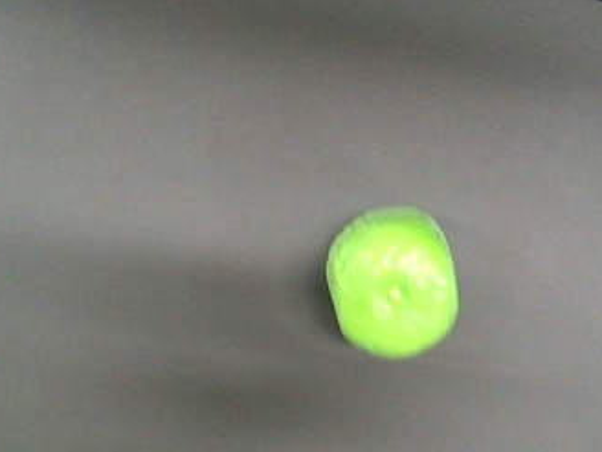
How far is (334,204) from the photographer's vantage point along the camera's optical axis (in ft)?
1.28

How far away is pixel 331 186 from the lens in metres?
0.39

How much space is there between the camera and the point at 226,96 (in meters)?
0.39

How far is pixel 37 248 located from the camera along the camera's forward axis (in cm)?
41.1

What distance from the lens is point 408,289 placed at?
0.32m

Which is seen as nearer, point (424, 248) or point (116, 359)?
point (424, 248)

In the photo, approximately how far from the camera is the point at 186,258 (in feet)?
1.32

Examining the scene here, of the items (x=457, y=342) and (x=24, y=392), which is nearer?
(x=457, y=342)

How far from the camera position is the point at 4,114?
15.98 inches

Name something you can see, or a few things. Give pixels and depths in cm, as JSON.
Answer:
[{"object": "apple", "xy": [395, 278], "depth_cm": 32.5}]

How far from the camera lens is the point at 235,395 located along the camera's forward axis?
408mm

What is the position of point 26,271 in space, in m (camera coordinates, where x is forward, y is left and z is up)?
(0.414, 0.154, -0.026)

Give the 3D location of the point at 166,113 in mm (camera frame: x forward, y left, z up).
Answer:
(396, 73, 62)

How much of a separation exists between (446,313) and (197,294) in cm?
14.7

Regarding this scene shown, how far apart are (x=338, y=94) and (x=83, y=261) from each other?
0.559ft

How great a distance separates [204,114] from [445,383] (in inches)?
7.87

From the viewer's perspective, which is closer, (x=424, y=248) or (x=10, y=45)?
(x=424, y=248)

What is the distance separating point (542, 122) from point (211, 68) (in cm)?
18.1
